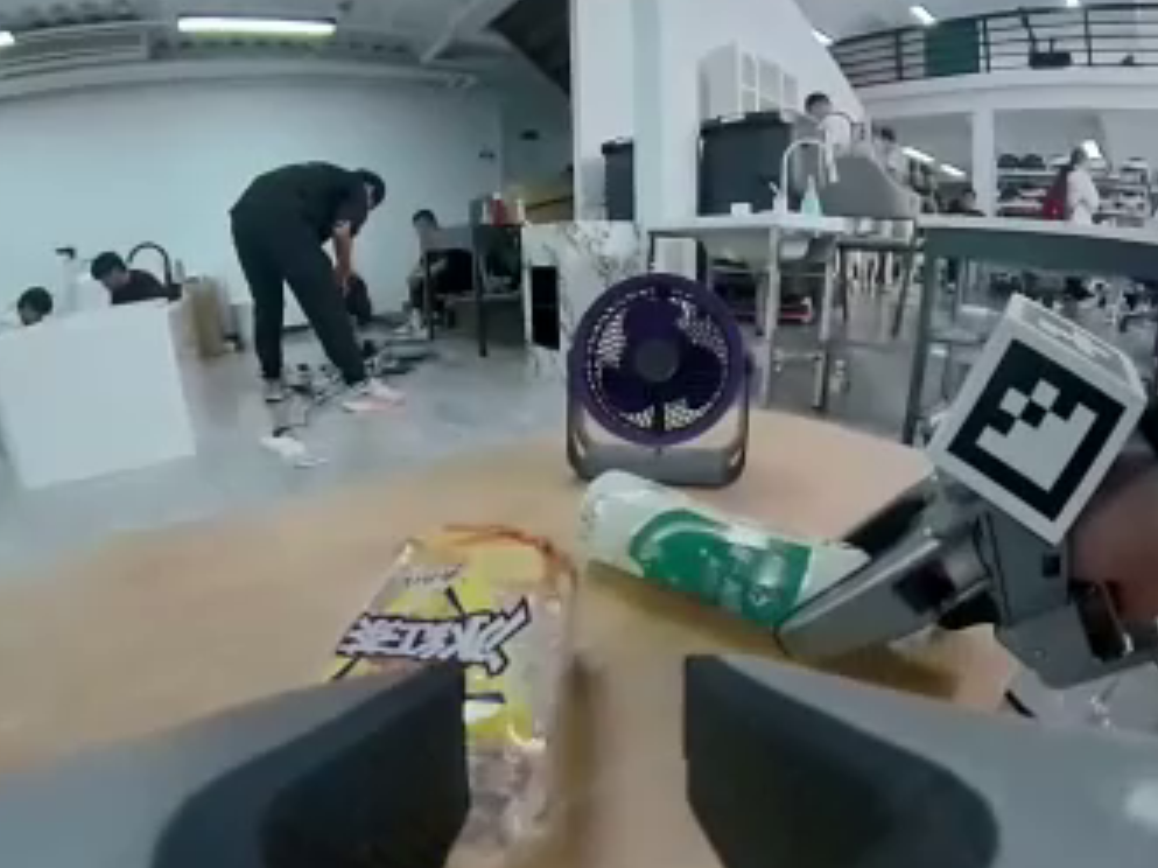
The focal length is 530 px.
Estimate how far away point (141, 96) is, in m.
3.432
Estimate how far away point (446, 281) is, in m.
4.182
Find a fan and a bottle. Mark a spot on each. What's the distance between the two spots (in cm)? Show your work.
Fan: at (655, 362), depth ≈ 45.2 cm
Bottle: at (641, 530), depth ≈ 32.7 cm
Difference in the image plane ≈ 12.0 cm
Depth difference = 45.2 − 32.7 = 12.5 cm
Straight-line distance = √(difference in the image plane² + depth difference²) = √(12.0² + 12.5²) = 17.3 cm
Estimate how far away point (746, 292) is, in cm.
254.2
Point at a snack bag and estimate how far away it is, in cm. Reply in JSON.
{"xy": [477, 596], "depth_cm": 21.0}
